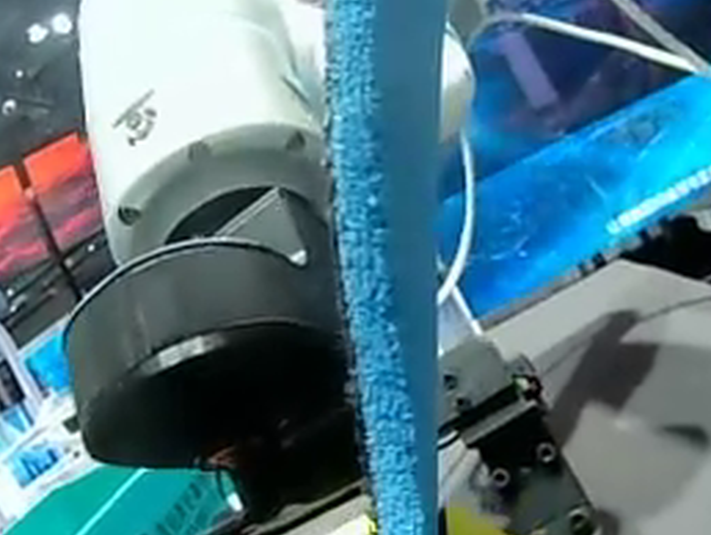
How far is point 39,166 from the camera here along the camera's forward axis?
18.715 feet

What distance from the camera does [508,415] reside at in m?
0.142

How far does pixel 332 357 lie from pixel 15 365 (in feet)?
19.902

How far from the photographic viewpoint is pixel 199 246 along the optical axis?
5.00 inches

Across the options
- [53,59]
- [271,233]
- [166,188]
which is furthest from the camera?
[53,59]

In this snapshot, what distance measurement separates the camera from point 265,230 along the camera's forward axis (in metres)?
0.170

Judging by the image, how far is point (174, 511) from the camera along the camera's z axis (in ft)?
1.768

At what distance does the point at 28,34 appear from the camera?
500.2cm

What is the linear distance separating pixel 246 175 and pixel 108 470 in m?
0.678

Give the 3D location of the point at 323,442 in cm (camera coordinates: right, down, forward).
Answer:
(-1.0, 5.1, 16.5)

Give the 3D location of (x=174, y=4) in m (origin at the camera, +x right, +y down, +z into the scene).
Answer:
(-0.080, -0.111, 0.224)

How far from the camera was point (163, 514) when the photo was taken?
0.517 meters

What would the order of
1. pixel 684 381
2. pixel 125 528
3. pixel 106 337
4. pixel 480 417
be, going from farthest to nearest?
pixel 125 528, pixel 684 381, pixel 480 417, pixel 106 337

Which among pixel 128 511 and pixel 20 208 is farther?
pixel 20 208

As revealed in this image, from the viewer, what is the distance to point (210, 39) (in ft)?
0.695

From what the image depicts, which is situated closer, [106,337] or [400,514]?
[400,514]

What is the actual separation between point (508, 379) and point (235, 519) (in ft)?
0.344

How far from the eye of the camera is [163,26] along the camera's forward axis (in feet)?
0.710

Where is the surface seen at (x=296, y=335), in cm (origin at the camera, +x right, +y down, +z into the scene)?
(-1.3, 1.5, 12.7)

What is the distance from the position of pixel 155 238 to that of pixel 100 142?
1.87 inches

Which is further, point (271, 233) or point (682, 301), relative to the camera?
point (682, 301)

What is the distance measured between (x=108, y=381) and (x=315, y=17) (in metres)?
0.236
